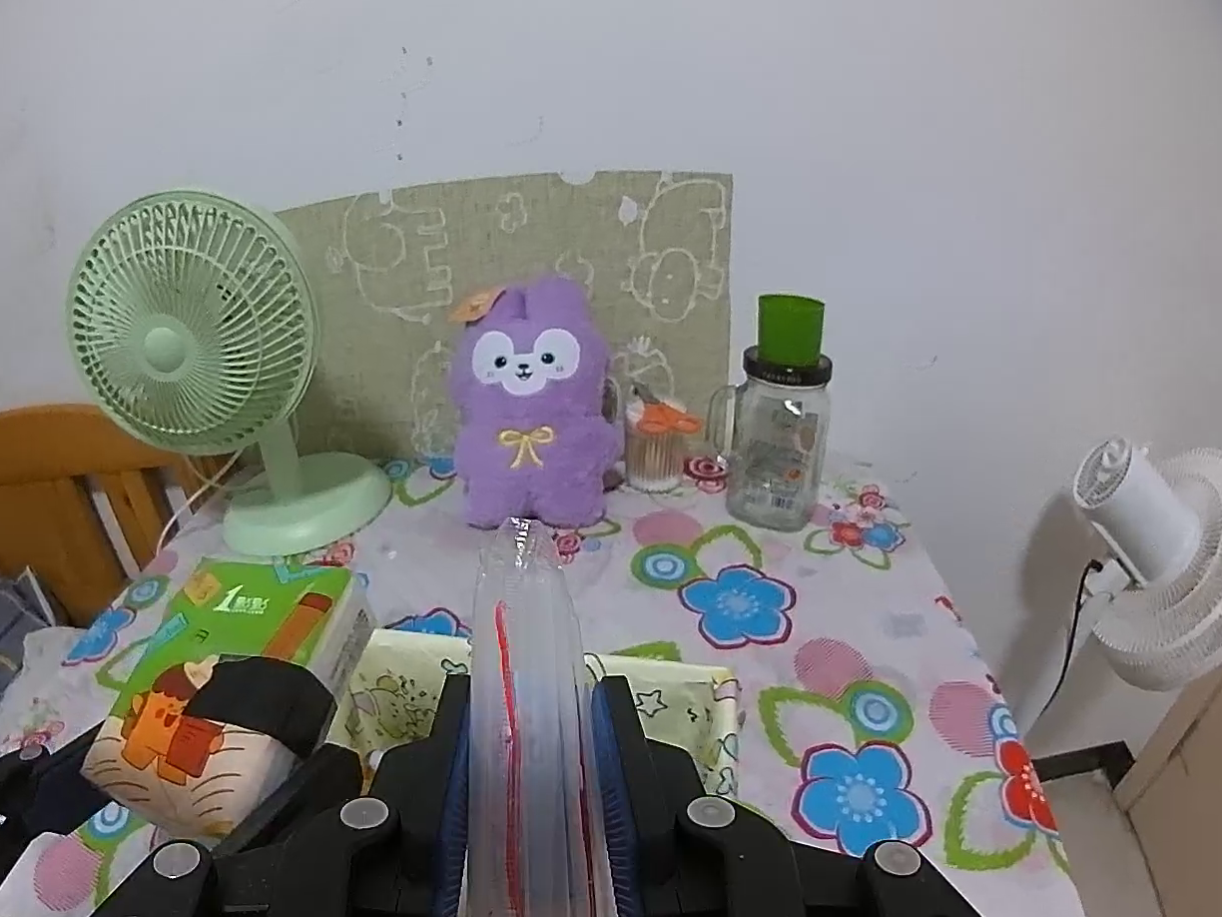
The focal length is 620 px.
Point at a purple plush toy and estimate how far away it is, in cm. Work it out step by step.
Location: (535, 449)
Edges: (460, 409), (601, 399)
Apparent span = √((601 - 460)² + (409 - 399)²) = 141 px
Physical span ≈ 12.1 cm
Depth = focal length · physical span / apparent span = 620 · 12.1 / 141 = 53.2 cm
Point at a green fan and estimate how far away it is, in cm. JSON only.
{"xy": [191, 309], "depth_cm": 36.1}
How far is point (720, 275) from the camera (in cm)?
52.0
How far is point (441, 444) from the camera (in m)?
0.655
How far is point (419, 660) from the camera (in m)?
0.269
